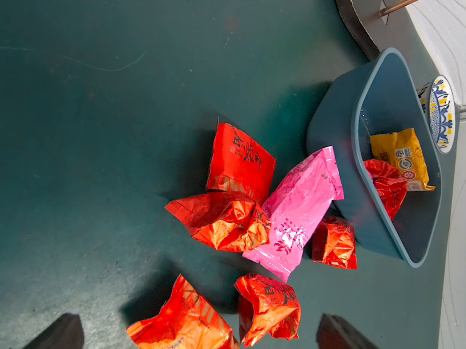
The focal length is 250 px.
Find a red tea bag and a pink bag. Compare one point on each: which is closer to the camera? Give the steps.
Red tea bag: at (269, 308), depth ≈ 21.0 cm
Pink bag: at (297, 205), depth ≈ 23.1 cm
Depths: 21.0 < 23.1
Answer: red tea bag
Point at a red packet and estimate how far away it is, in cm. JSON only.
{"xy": [186, 341], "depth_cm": 18.3}
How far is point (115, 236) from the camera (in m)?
0.18
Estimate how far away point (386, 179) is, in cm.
32.2
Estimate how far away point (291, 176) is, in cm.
24.6
